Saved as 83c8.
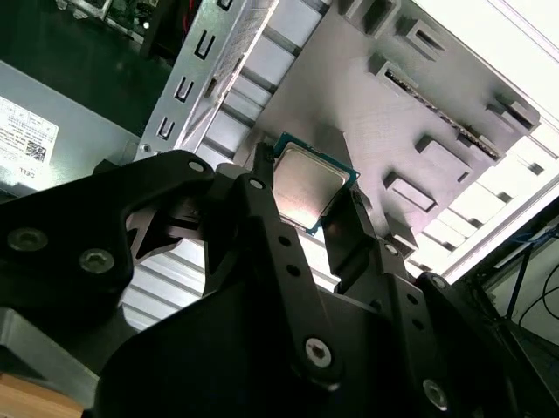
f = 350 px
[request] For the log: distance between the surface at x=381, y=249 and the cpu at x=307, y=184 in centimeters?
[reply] 4.7 cm.
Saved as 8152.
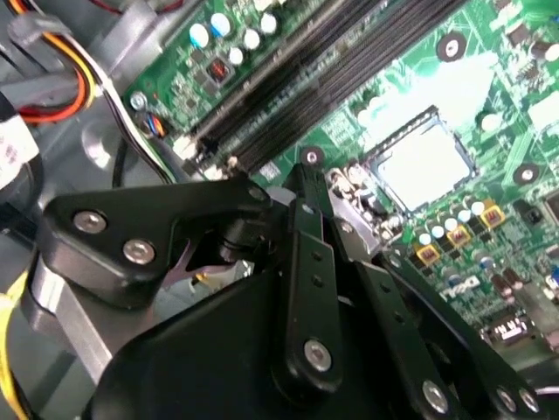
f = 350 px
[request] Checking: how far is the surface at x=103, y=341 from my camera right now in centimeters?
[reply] 6.4 cm.
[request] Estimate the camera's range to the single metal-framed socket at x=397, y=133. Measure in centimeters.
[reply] 16.1 cm.
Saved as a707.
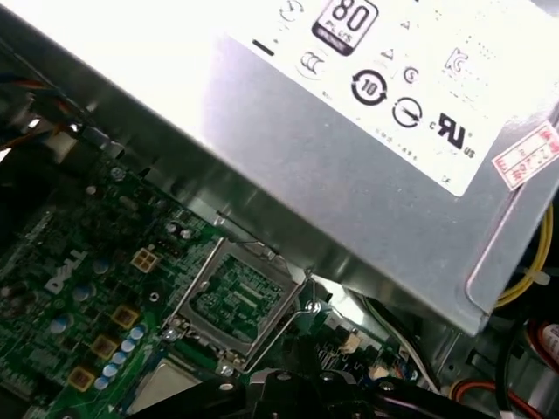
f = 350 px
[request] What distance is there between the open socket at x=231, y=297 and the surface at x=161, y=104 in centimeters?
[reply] 15.3 cm.
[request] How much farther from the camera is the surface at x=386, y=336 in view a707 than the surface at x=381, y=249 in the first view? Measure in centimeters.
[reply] 9.2 cm.
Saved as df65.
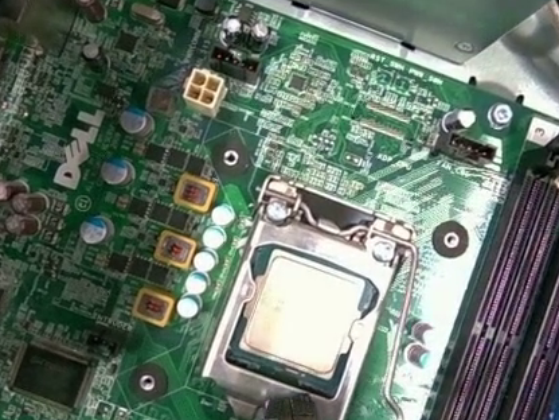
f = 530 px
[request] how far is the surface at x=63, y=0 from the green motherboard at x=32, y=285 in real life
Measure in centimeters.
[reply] 8.9 cm.
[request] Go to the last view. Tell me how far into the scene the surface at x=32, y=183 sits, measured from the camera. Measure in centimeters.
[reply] 16.6 cm.
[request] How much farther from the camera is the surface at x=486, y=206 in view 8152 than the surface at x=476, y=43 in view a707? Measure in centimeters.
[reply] 10.8 cm.
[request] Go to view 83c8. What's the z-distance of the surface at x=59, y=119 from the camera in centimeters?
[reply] 18.3 cm.
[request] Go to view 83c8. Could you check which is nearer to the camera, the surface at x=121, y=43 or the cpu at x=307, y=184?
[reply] The cpu at x=307, y=184.
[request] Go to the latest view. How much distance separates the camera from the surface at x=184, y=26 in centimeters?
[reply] 17.0 cm.
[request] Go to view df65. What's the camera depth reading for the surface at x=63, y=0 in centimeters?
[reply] 16.0 cm.
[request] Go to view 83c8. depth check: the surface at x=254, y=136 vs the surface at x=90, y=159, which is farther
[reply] The surface at x=254, y=136.
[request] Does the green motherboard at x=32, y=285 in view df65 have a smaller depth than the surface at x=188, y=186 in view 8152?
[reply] No.
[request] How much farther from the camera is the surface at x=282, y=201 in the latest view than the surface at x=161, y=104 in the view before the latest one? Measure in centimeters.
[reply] 11.0 cm.
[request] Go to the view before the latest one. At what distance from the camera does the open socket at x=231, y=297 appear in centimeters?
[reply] 19.4 cm.
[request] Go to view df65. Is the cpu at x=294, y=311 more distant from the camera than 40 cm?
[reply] No.
